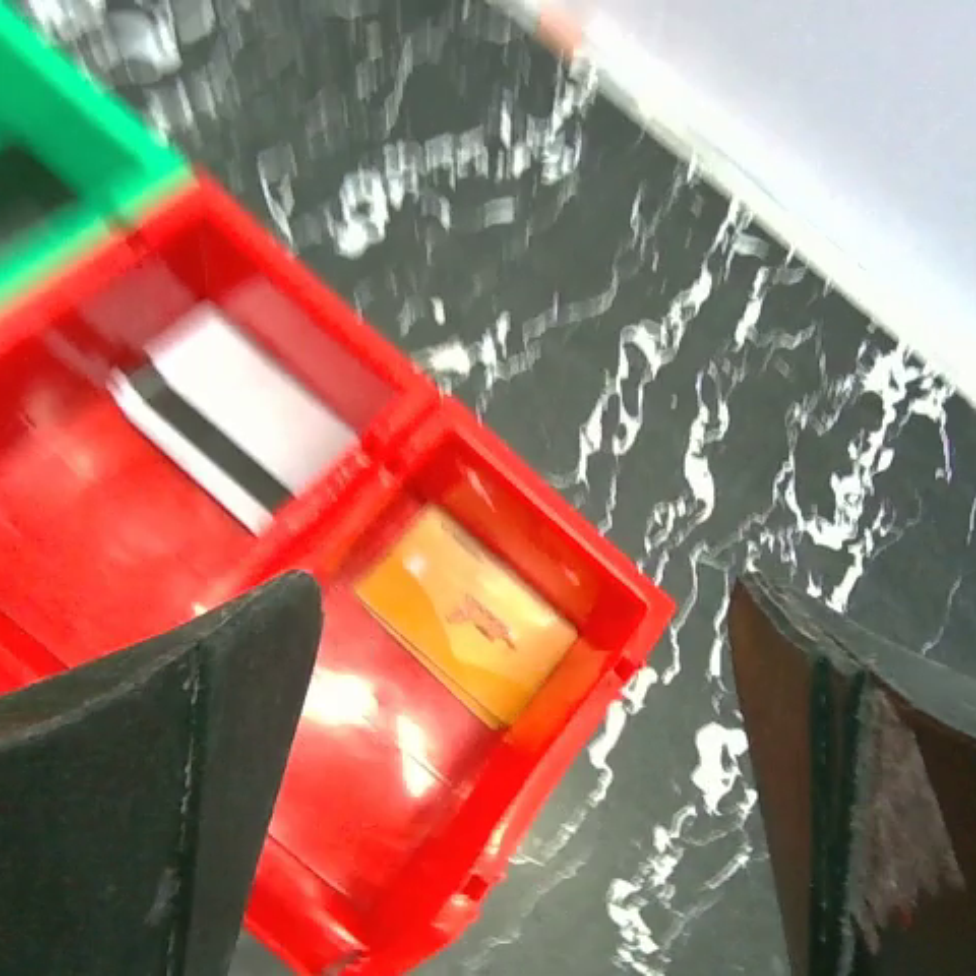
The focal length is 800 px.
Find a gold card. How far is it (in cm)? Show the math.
Position in the image: (491, 639)
Opposite edges: (425, 661), (509, 570)
Apparent span = sqrt((509 - 425)^2 + (661 - 570)^2) = 124 px
Real span: about 5.3 cm
Distance = focal length * real span / apparent span = 800 * 5.3 / 124 = 34.2 cm
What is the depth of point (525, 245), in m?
0.41
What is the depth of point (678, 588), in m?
0.39
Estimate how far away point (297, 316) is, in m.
0.30
